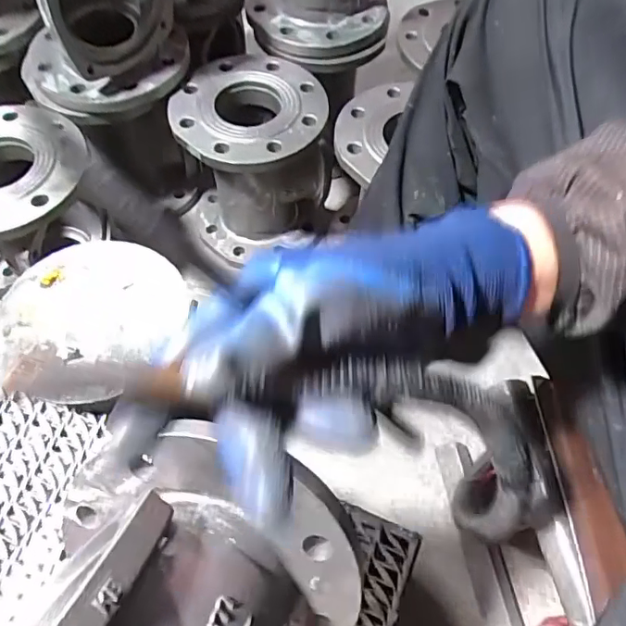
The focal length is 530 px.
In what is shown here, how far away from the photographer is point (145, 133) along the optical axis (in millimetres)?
728

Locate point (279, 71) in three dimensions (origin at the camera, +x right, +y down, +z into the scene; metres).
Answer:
(-0.044, -0.316, 0.691)

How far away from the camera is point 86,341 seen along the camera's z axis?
0.461 metres

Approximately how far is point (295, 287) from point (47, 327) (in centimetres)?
34.3

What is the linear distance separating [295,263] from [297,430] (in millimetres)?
72

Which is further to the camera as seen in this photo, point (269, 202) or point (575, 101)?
point (269, 202)

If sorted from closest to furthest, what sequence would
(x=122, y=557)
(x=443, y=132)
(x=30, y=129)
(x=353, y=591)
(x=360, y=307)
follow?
(x=360, y=307) < (x=122, y=557) < (x=353, y=591) < (x=443, y=132) < (x=30, y=129)

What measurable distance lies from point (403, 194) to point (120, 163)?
48.1 cm

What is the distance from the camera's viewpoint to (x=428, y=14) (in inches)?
30.57

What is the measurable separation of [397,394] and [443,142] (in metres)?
0.276

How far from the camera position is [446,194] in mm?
454

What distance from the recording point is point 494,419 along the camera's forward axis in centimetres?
27.8

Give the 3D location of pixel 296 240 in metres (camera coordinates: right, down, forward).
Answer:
(-0.025, -0.113, 0.820)

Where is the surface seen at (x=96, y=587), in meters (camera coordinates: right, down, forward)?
(-0.087, 0.111, 0.213)

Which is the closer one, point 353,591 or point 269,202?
point 353,591

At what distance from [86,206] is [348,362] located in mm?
589

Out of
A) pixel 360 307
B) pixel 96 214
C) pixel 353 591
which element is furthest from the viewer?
pixel 96 214

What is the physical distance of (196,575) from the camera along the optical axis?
267mm

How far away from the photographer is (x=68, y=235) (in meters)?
0.754

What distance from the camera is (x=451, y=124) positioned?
0.413m

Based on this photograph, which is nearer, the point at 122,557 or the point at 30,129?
the point at 122,557

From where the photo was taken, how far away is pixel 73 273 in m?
0.499

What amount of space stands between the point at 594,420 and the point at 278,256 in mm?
298
